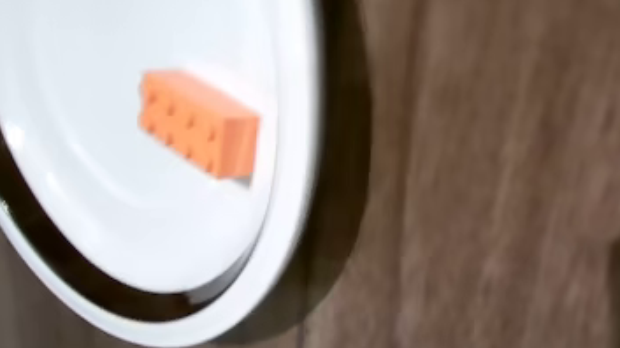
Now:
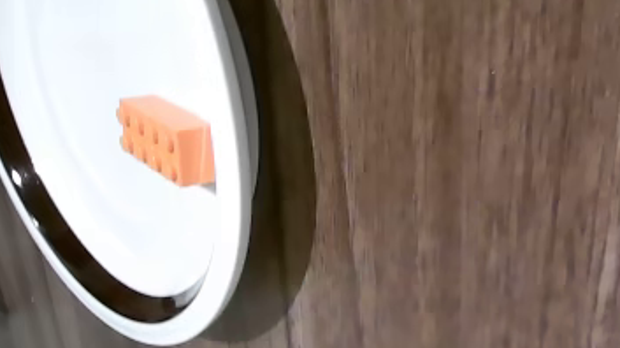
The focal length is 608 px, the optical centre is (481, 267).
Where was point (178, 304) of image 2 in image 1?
[187, 305]
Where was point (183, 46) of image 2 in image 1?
[235, 25]
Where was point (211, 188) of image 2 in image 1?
[245, 182]
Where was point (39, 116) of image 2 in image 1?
[22, 74]
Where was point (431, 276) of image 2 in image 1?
[495, 302]
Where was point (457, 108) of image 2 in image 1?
[563, 135]
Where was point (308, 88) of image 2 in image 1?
[380, 90]
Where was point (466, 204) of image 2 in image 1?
[554, 234]
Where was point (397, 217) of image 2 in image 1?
[466, 237]
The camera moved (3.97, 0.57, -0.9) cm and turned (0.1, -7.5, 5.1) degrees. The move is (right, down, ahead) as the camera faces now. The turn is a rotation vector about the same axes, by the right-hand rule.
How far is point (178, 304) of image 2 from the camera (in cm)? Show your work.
Match in image 1: (187, 305)
Lens distortion: small
Corrected for the turn = (187, 305) rotated by (-0.1, 7.5, -5.1) degrees = (284, 325)
Parallax in x = 284 - 178 = 106 px
Pixels from centre = 284 - 481 = -197 px
Depth = (focal length · move right - pixels from centre · move ahead) / parallax = (608 · 3.97 - (-197) · (-0.9)) / 106 = (2413.76 - 177.3) / 106 = 2236.46 / 106 = 21.1 cm
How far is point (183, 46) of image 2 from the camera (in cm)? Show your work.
Match in image 1: (235, 25)
Lens distortion: small
Corrected for the turn = (235, 25) rotated by (-0.1, 7.5, -5.1) degrees = (304, 55)
Parallax in x = 304 - 183 = 121 px
Pixels from centre = 304 - 481 = -177 px
Depth = (focal length · move right - pixels from centre · move ahead) / parallax = (608 · 3.97 - (-177) · (-0.9)) / 121 = (2413.76 - 159.3) / 121 = 2254.46 / 121 = 18.6 cm
